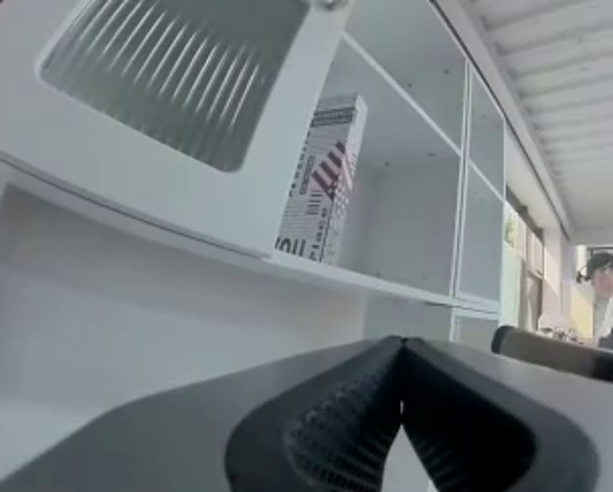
Range to the book at 320,183, in inches? Roughly is fine. Answer in JSON. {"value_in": 16}
What's the z-distance of the spot at pixel 330,118 from the camera, in inches? Roughly is fine. Answer in JSON. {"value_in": 17}
depth check: the spot at pixel 565,193 beyond the spot at pixel 181,260? Answer in JSON. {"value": true}
What is the distance between the camera and the spot at pixel 431,17, in inches? Roughly is fine. Answer in JSON. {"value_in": 21}
